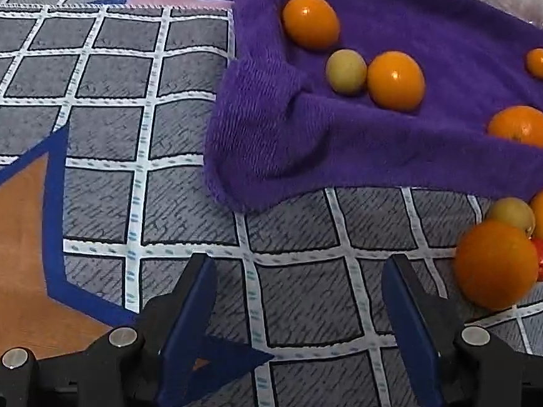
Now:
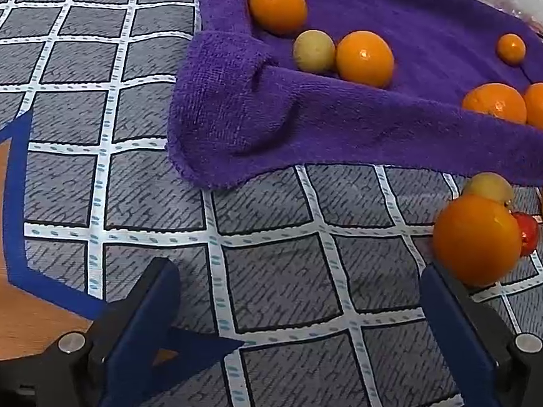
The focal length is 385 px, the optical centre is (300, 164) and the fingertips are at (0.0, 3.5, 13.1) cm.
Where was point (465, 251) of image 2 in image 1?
[483, 274]
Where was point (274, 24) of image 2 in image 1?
[307, 40]
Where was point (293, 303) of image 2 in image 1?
[318, 323]
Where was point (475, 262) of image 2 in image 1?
[493, 285]
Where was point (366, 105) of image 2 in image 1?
[395, 131]
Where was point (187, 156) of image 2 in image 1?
[222, 179]
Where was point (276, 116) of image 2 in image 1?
[308, 142]
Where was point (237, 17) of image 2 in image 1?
[271, 39]
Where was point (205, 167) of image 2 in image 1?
[239, 190]
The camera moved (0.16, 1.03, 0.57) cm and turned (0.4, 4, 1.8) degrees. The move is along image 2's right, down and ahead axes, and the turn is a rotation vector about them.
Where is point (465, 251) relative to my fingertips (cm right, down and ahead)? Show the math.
In image 1: (483, 274)
Lens distortion: too large to triangulate
Depth by eye ≈ 13.9 cm
Right of the camera ≈ 6.5 cm
Down from the camera ≈ 3.4 cm
Offset = (right, down, depth) − fingertips = (6.5, 3.4, 13.9) − (0.0, 3.5, 13.1) = (6.5, -0.1, 0.8) cm
Between the fingers? no
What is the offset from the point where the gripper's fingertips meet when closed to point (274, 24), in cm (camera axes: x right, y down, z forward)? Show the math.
In image 1: (307, 40)
Lens distortion: too large to triangulate
Depth by eye ≈ 21.0 cm
Right of the camera ≈ -1.5 cm
Down from the camera ≈ -8.1 cm
Offset = (right, down, depth) − fingertips = (-1.5, -8.1, 21.0) − (0.0, 3.5, 13.1) = (-1.5, -11.6, 7.9) cm
Between the fingers? no
